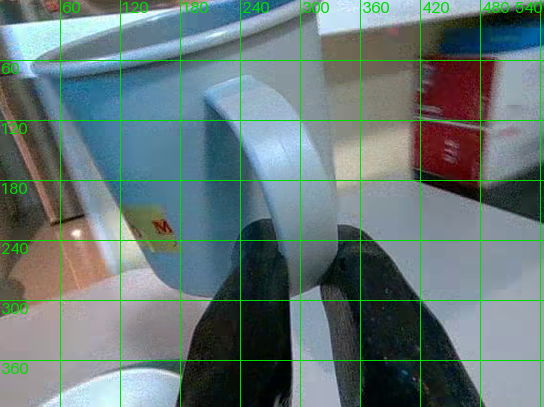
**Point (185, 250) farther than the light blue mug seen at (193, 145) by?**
Roughly 2.6 centimetres.

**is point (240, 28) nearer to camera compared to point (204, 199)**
Yes.

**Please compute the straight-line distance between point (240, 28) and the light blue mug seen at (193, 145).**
Roughly 2.9 centimetres.

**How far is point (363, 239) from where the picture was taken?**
Roughly 8.4 centimetres.

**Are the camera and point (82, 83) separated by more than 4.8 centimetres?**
Yes.

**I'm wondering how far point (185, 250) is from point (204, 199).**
Roughly 2.3 centimetres.

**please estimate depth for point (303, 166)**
Roughly 7.4 centimetres.

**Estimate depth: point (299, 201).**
Roughly 7.4 centimetres.

